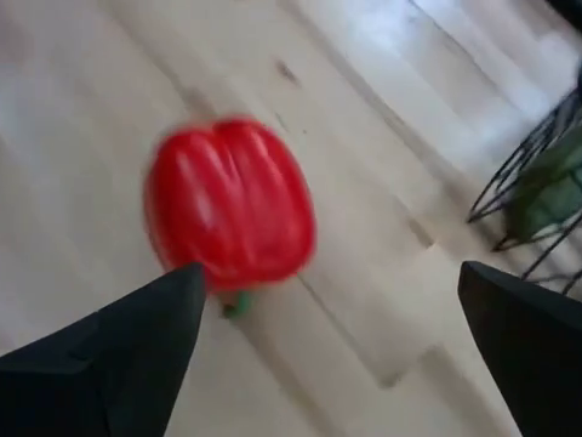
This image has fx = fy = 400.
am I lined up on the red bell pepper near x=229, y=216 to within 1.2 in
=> no
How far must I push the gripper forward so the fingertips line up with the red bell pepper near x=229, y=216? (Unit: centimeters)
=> 5.5 cm
